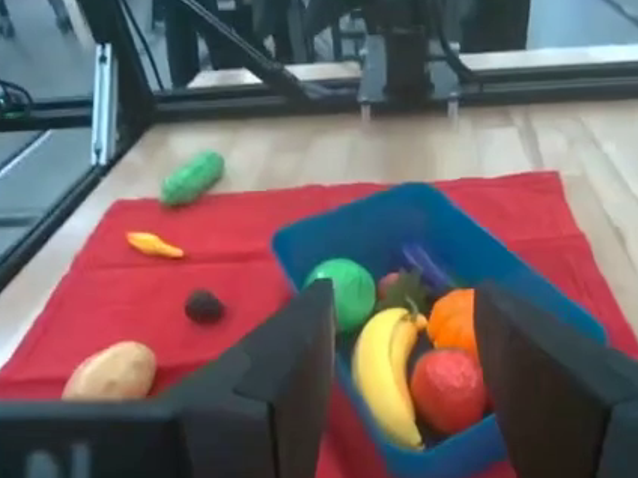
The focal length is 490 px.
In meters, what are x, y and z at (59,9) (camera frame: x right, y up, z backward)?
(-2.284, 2.034, -4.443)

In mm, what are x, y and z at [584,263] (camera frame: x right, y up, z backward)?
(207, -19, -360)

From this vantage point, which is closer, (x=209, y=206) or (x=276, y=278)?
(x=276, y=278)

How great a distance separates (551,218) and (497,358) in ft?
1.192

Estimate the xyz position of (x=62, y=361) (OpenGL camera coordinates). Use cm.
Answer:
(-18.3, -8.8, -36.5)

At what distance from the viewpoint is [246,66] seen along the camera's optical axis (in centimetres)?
62.0

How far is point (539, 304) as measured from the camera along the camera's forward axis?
277mm

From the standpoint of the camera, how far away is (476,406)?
249 mm

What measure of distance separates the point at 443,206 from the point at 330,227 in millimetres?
84

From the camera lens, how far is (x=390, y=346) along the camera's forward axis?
0.294m

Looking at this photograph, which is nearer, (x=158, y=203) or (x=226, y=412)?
(x=226, y=412)

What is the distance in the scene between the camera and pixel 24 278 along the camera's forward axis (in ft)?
1.485

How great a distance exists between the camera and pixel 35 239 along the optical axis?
1.625ft

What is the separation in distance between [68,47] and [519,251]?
406.2 centimetres

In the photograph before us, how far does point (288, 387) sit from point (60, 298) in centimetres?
41.1

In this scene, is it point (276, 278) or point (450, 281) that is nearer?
point (450, 281)

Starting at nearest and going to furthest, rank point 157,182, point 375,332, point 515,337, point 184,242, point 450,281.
point 515,337
point 375,332
point 450,281
point 184,242
point 157,182

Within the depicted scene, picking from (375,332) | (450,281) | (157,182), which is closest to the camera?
(375,332)

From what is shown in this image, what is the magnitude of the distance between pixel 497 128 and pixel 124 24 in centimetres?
47.4

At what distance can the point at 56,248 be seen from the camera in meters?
0.484

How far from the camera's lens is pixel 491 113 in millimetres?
582

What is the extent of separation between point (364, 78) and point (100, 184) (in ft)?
1.149

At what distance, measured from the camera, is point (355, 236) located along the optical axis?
1.196ft
